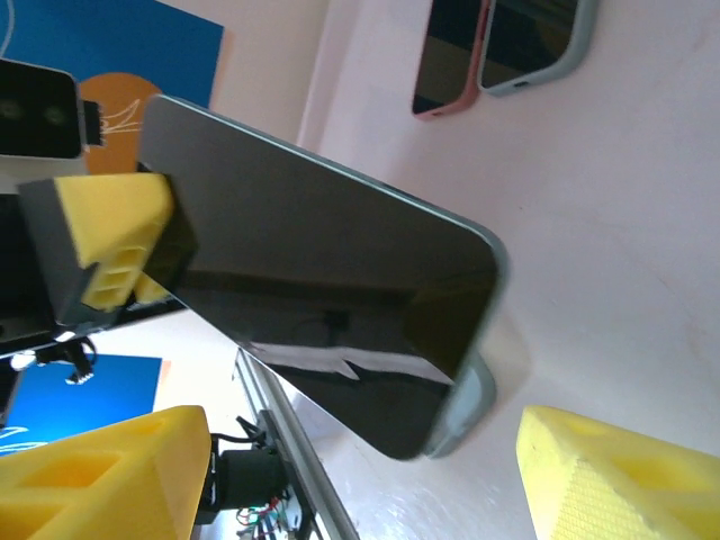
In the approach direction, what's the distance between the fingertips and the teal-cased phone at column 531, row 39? I'd say 21.1 centimeters.
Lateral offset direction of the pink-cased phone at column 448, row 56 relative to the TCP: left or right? I'd say right.
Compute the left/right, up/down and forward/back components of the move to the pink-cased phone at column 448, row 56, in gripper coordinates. Move the gripper 6.2 centimeters to the right, 6.7 centimeters up and 28.7 centimeters forward.
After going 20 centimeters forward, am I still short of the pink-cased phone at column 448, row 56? Yes
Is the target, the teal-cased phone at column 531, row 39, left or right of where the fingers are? Right, I think.
